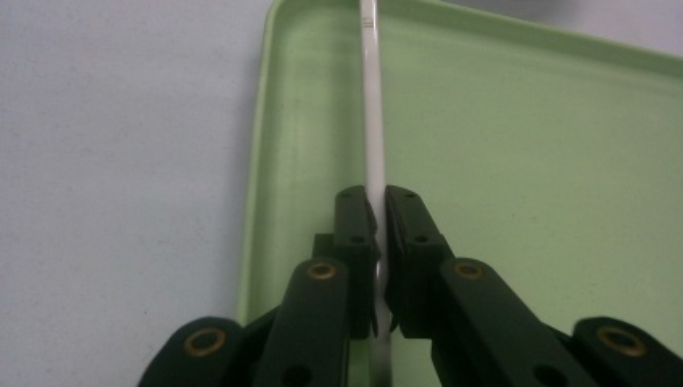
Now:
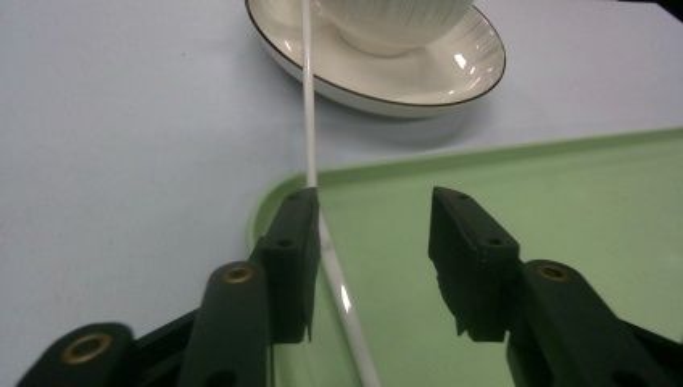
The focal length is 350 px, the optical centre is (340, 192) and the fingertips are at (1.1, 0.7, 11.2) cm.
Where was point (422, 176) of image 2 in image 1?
[489, 40]
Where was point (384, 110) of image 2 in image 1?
out of view
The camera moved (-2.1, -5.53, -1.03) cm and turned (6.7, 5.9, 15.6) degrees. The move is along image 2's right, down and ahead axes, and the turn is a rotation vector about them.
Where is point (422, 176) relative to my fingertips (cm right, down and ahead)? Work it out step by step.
In image 1: (489, 40)
Lens distortion: small
With the camera's turn undone = (489, 40) rotated by (-6.7, -5.9, -15.6) degrees = (406, 63)
Shift in y = 63 − 176 = -113 px
Pixels from centre = 63 − 192 = -129 px
Depth = (focal length × move down − pixels from centre × move ahead) / shift = (350 × (-5.53) − (-129) × (-1.03)) / (-113) = (-1935.5 − 132.87) / (-113) = -2068.37 / (-113) = 18.3 cm
Right of the camera = (x − centre x) × depth / focal length = (422 − 340) × 18.3 / 350 = 4.3 cm
Down from the camera = (y − centre y) × depth / focal length = (176 − 192) × 18.3 / 350 = -0.8 cm
Offset = (right, down, depth) − fingertips = (4.3, -0.8, 18.3) − (1.1, 0.7, 11.2) = (3.2, -1.5, 7.1) cm
Between the fingers? no
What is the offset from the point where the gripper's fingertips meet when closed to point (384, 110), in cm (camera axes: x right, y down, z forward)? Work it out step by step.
In image 1: out of view, so can't triangulate
Depth ≈ 19.4 cm
Right of the camera = (x − centre x) × depth / focal length = (384 − 340) × 19.4 / 350 = 2.4 cm
Down from the camera = (y − centre y) × depth / focal length = (110 − 192) × 19.4 / 350 = -4.5 cm
Offset = (right, down, depth) − fingertips = (2.4, -4.5, 19.4) − (1.1, 0.7, 11.2) = (1.3, -5.2, 8.2) cm
Between the fingers? no
